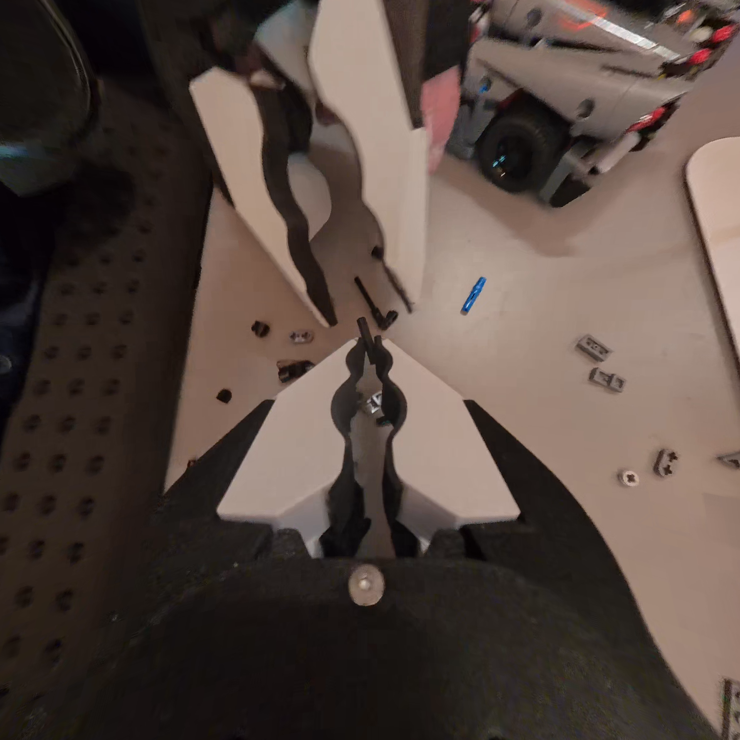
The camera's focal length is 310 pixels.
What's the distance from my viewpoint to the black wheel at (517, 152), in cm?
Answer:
approx. 19.0 centimeters
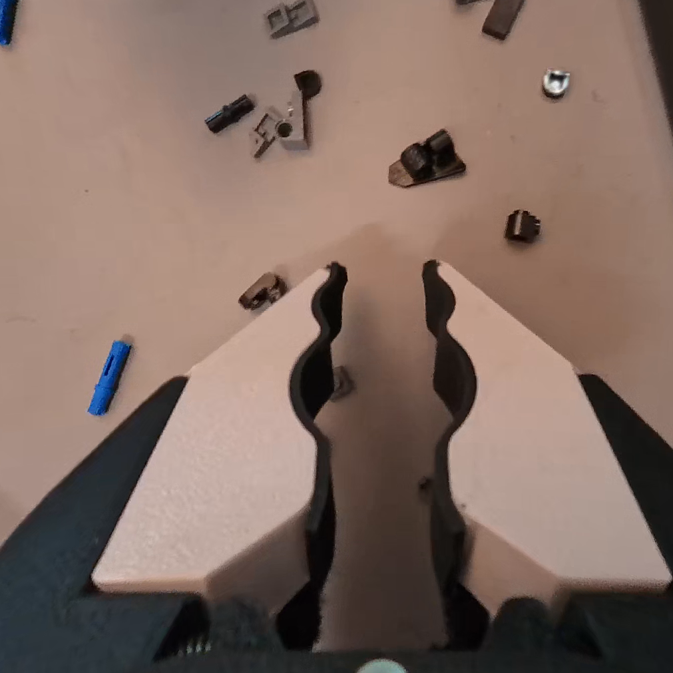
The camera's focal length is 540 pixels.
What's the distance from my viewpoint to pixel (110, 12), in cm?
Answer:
approx. 18.9 centimeters
